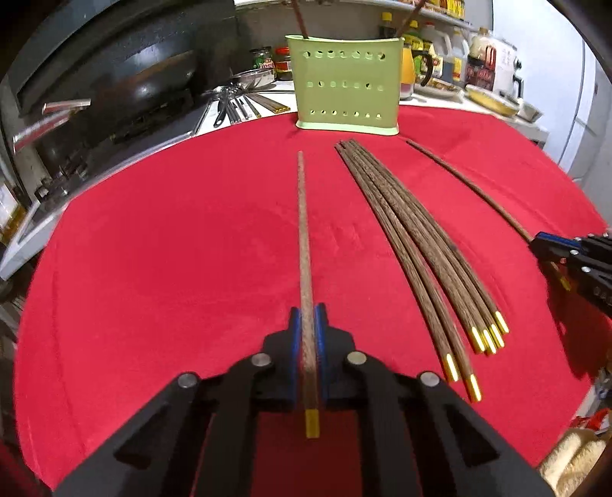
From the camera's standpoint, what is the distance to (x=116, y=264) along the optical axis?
17.0 cm

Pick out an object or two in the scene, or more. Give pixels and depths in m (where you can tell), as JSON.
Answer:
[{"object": "red cloth", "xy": [172, 237], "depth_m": 0.181}, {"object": "green perforated utensil holder", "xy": [346, 84], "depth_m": 0.223}, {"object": "black wok", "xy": [126, 84]}]

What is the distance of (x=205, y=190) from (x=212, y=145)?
112mm

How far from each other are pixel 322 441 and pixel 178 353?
9.7 centimetres

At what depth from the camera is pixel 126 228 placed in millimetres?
199

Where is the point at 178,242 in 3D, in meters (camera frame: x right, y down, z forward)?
(-0.107, -0.013, 0.178)

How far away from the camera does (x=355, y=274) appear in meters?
0.147

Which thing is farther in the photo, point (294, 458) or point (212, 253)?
point (212, 253)

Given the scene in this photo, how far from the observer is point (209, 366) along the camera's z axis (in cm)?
11.7

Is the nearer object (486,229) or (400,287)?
(400,287)

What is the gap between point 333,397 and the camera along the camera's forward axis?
6.6 centimetres

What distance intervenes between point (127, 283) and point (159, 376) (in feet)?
0.294

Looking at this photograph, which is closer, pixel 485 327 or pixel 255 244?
pixel 485 327

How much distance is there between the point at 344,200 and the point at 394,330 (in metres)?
0.112

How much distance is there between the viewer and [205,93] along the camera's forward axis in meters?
0.537

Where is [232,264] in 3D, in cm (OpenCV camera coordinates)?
(-5.1, 0.5, 15.9)

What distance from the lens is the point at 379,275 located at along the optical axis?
5.69 inches

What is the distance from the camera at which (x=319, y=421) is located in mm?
97
